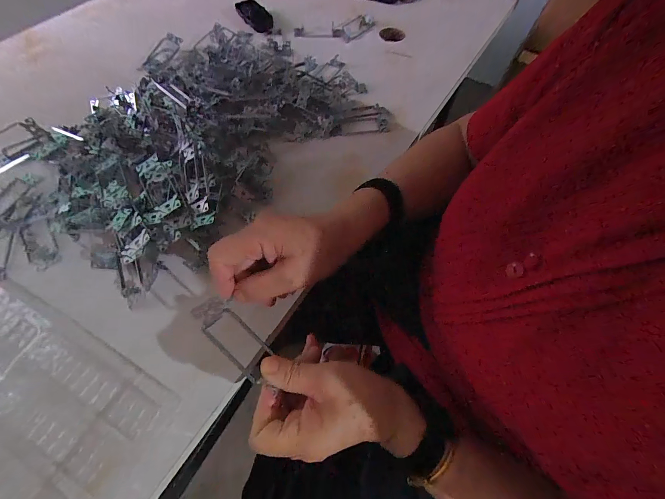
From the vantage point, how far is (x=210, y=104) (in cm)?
48.5

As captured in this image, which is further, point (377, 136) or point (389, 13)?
point (389, 13)

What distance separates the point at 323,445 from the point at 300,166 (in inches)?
15.08

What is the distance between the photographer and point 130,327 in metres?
0.36

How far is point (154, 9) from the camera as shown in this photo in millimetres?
725

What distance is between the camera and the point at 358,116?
1.705ft

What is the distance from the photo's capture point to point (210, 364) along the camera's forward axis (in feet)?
1.10

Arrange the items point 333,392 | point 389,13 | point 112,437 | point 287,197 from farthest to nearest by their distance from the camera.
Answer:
point 389,13
point 287,197
point 112,437
point 333,392

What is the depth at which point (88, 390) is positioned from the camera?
31.9cm

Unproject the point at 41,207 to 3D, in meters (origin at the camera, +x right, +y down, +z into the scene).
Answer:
(-0.405, -0.058, 0.401)

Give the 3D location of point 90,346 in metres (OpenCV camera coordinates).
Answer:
(-0.282, 0.113, 0.336)

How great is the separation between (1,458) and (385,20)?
0.94 metres

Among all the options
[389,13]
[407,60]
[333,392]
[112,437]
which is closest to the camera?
[333,392]

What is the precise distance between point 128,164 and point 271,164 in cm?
20.7

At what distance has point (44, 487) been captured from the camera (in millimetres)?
278

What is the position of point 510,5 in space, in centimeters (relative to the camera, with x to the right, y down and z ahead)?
(41.5, -56.9, 67.2)

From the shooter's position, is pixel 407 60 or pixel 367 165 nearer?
pixel 367 165

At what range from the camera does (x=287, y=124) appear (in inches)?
19.32

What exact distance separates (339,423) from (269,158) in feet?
1.25

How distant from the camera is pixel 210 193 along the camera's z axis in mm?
401

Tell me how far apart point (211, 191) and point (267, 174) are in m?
0.09

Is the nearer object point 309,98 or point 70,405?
point 70,405

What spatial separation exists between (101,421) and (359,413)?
11.10 inches
